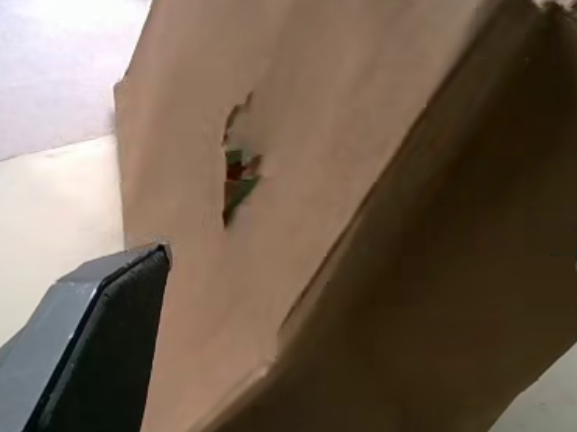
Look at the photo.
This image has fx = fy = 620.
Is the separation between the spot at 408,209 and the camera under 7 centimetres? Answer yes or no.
no
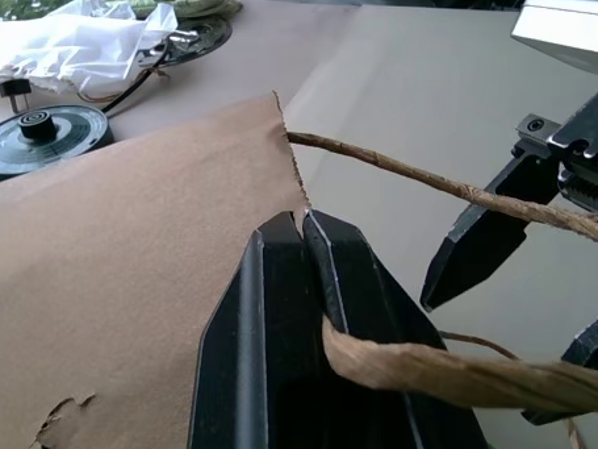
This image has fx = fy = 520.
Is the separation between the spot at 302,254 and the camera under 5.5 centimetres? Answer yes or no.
no
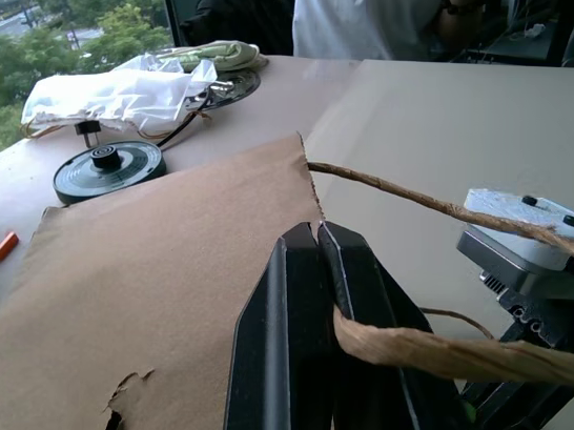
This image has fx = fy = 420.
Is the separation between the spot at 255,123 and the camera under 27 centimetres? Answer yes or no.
no
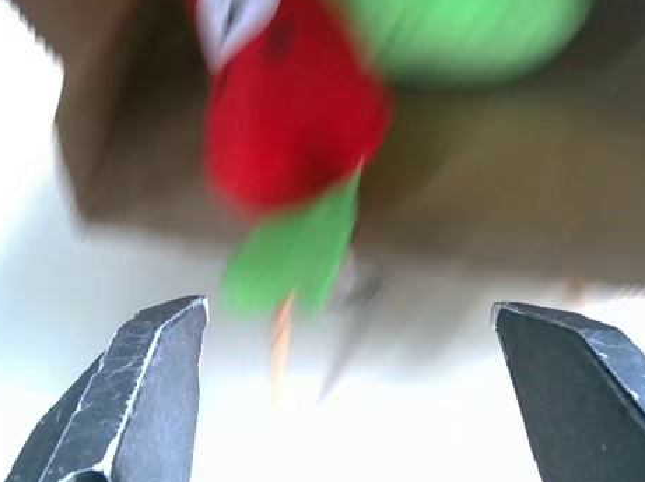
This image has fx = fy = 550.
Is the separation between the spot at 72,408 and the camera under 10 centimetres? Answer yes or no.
yes
